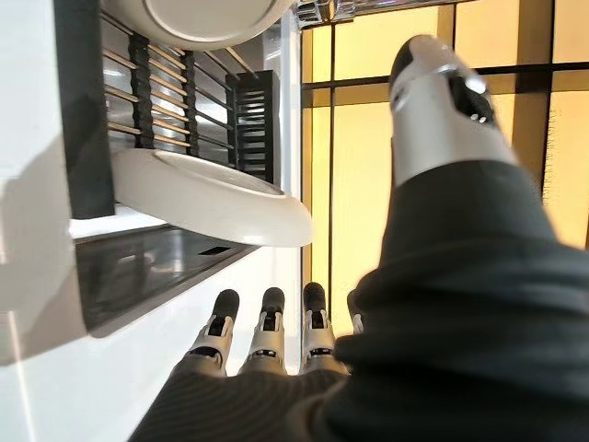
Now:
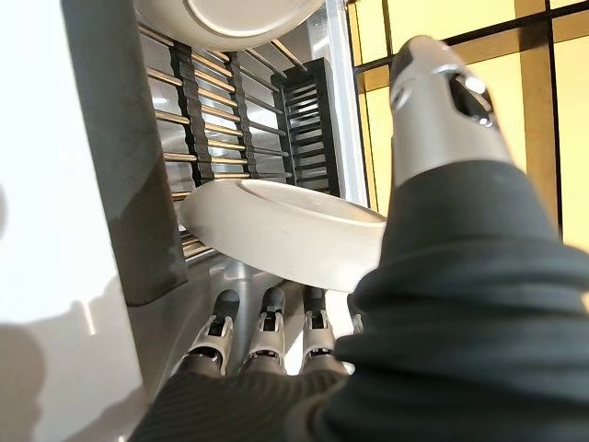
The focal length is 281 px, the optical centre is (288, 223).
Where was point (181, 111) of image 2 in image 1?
[132, 91]
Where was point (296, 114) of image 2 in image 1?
[245, 114]
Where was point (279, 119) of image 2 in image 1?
[229, 115]
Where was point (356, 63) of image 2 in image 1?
[304, 81]
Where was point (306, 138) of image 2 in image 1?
[251, 136]
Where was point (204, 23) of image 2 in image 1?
[159, 25]
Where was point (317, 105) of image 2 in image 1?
[263, 109]
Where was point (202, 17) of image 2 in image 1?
[158, 18]
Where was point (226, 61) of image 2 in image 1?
[182, 56]
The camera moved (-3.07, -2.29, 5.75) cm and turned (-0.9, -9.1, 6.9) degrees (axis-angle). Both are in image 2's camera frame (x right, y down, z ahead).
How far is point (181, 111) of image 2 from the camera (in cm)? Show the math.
Same point in image 1: (132, 91)
Lens distortion: small
Corrected for the turn = (132, 91) rotated by (0.9, 9.1, -6.9) degrees = (172, 111)
Shift in x = 172 - 181 = -9 px, too small to triangulate
Depth by eye: about 23.5 cm
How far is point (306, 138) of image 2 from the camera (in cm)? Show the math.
Same point in image 1: (251, 136)
Lens distortion: small
Corrected for the turn = (251, 136) rotated by (0.9, 9.1, -6.9) degrees = (285, 135)
Shift in x = 285 - 306 = -21 px
Pixels from centre = 285 - 288 = -3 px
Depth = (focal length * move right - pixels from centre * move ahead) / shift = (281 * (-3.07) - (-3) * 5.75) / (-21) = (-862.67 - (-17.25)) / (-21) = -845.42 / (-21) = 40.3 cm
